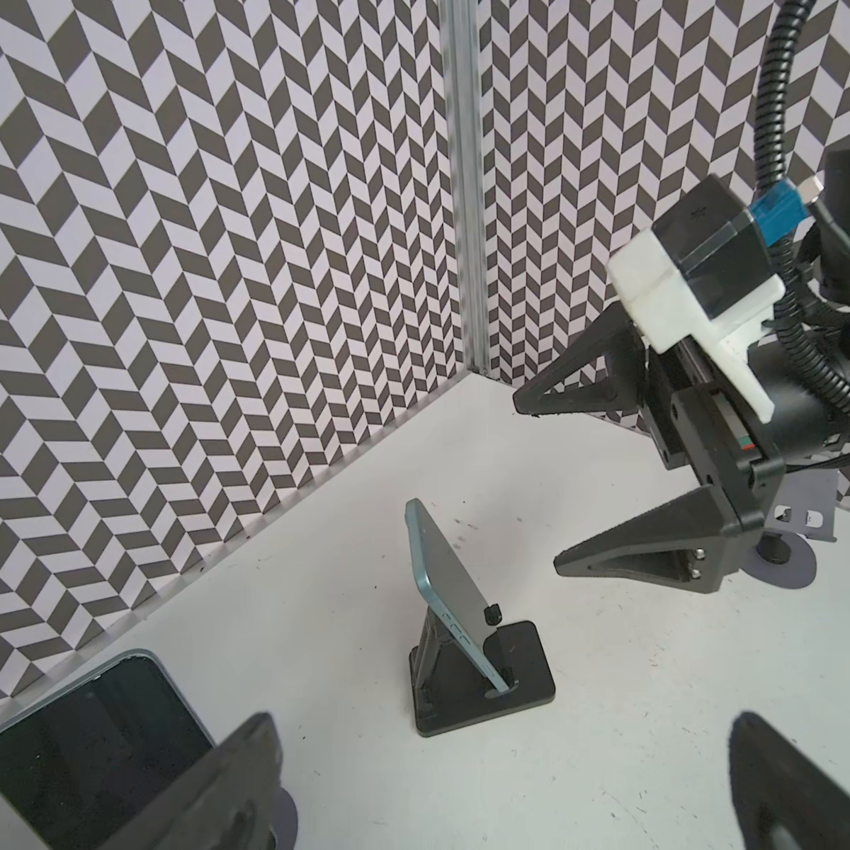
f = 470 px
> What is the current distance between the fingertips and the matte black stand at column 532, row 666, in centimeters? Tell me briefly.
32.6 cm in a straight line.
> lateral offset of the glossy phone at column 447, row 588 from the gripper fingers, in centimeters? Tell me briefly.
2.5 cm left, approximately.
> Measured only along the gripper's pointing direction, how far away from the fingertips is the glossy phone at column 447, row 588, in centimeters? Tell me briefly.
That'd be 17.0 cm.
